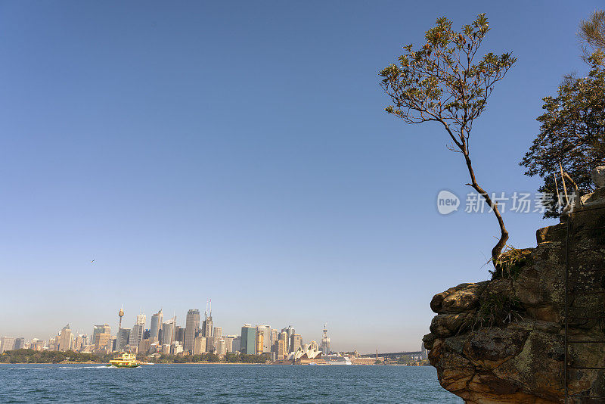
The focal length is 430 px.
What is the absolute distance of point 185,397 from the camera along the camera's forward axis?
142ft

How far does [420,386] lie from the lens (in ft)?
214

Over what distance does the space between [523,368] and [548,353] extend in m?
0.62

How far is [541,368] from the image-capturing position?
912cm

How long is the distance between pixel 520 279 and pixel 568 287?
1.02 metres

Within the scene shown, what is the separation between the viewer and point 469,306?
35.7ft

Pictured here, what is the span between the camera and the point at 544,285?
985 centimetres

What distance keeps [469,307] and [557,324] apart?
6.62 feet

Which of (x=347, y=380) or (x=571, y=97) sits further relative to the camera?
(x=347, y=380)

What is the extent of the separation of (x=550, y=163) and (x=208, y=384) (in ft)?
197

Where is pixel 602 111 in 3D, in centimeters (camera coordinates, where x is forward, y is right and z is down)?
(1534, 1073, -323)

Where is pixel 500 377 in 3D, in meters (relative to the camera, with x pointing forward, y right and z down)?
(9.61, 4.43, 3.92)

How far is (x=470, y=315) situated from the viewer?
10547 mm

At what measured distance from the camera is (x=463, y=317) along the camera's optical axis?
1067 centimetres

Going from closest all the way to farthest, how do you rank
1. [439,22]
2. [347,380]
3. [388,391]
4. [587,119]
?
[439,22]
[587,119]
[388,391]
[347,380]

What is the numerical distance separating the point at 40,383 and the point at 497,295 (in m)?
73.5

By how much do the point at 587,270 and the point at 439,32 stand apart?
7.71m

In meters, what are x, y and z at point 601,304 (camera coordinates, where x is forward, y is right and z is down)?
(8.97, 6.26, 2.14)

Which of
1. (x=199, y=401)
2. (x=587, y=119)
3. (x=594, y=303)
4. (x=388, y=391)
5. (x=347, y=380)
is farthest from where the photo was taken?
(x=347, y=380)

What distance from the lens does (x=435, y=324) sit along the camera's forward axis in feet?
36.4

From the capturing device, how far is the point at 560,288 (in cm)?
962

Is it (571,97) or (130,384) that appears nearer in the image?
(571,97)

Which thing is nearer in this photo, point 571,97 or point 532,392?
point 532,392
